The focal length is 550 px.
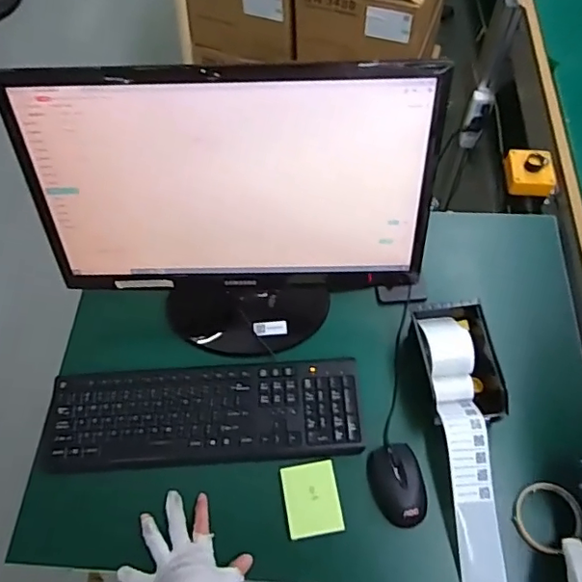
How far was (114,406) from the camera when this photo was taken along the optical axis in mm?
802

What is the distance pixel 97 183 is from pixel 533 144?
0.905 m

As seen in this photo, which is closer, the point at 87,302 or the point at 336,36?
the point at 87,302

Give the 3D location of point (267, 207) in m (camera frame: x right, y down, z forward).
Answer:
(-0.033, -0.117, 0.775)

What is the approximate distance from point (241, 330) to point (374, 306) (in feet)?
0.711

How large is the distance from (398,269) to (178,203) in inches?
12.64

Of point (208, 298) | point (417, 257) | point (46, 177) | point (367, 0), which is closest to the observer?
point (46, 177)

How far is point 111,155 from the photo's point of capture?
697mm

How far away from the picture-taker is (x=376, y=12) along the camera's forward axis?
4.102 ft

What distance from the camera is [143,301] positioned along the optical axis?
886 mm

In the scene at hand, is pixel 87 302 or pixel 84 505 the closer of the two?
pixel 84 505

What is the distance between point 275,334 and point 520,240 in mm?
491

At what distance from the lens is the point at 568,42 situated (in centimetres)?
147.0

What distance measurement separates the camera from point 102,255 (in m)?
0.776

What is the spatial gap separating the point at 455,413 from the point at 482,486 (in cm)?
9.8

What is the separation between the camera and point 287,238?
79.6 cm

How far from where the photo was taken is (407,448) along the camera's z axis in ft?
2.523

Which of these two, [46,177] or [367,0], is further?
[367,0]

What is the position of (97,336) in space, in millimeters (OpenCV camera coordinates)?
(-308, 73, 880)

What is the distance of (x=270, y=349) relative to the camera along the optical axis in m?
0.853

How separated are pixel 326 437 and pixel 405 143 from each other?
0.412 metres

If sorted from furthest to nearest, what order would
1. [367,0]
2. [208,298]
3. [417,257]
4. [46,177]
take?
[367,0], [208,298], [417,257], [46,177]

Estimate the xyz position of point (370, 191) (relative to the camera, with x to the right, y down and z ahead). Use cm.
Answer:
(10.5, -13.1, 72.7)
